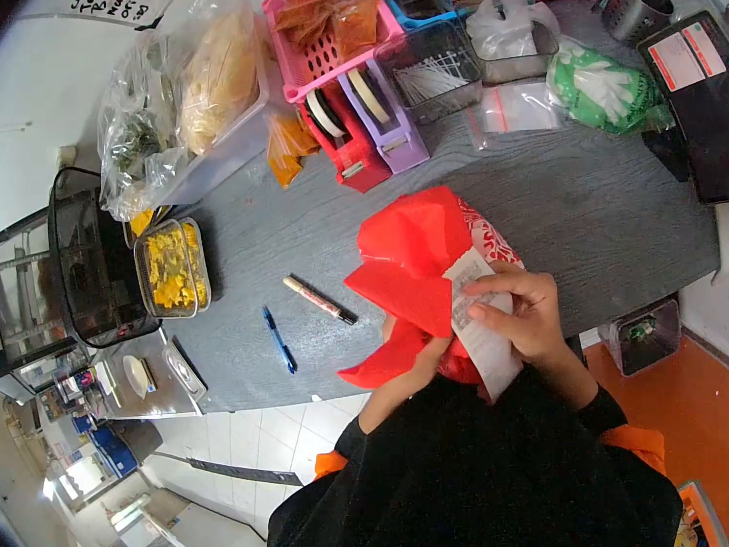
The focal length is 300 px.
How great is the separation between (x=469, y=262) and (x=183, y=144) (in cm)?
40.9

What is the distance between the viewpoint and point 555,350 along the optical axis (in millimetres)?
203

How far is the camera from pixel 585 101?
0.920 feet

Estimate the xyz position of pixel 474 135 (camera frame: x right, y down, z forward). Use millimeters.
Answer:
(146, -192, 363)

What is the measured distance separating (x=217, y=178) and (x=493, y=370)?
576mm

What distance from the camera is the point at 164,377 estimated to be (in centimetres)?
79.9

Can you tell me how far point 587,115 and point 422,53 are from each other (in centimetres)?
25.9

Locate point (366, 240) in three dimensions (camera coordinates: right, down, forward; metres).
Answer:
(0.002, -0.037, 0.329)

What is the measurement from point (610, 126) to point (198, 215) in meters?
0.790

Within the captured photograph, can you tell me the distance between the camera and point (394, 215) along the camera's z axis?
29.1cm

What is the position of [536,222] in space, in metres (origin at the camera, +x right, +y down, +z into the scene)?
(0.229, -0.070, 0.353)

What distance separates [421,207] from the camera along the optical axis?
27.5cm

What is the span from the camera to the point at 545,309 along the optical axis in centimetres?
20.2

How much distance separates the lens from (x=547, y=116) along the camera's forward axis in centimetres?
31.4

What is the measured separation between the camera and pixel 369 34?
0.347 m

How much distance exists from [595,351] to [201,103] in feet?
4.660

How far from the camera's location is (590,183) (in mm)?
314
